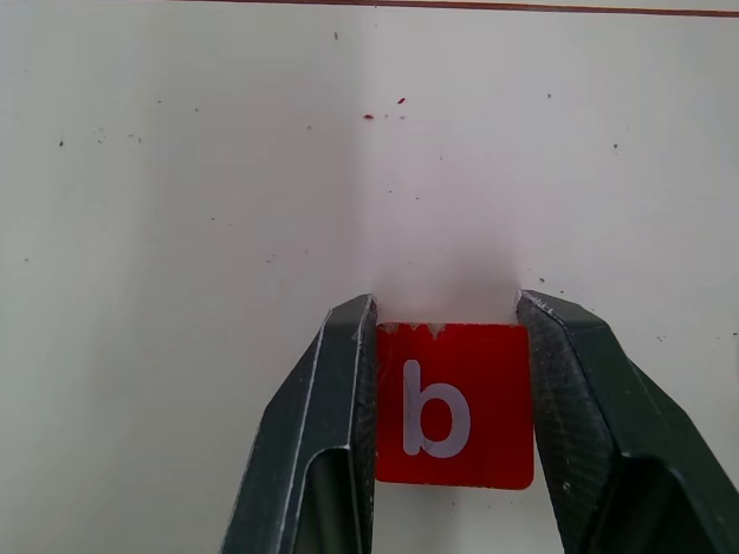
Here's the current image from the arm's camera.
Comparing point (430,83) and point (382,484), the more distant object is point (430,83).
The distance from the camera to point (519,19) is one hundred fourteen millimetres.
The camera sees point (133,172) at a depth of one hundred thirteen millimetres.
The scene depth at point (363,255) is one hundred seven millimetres.
Point (394,302) has a depth from the camera of one hundred four millimetres.
The distance of point (382,484) from point (133,172) is about ninety-two millimetres.
The camera sees point (460,146) at a depth of one hundred eleven millimetres.
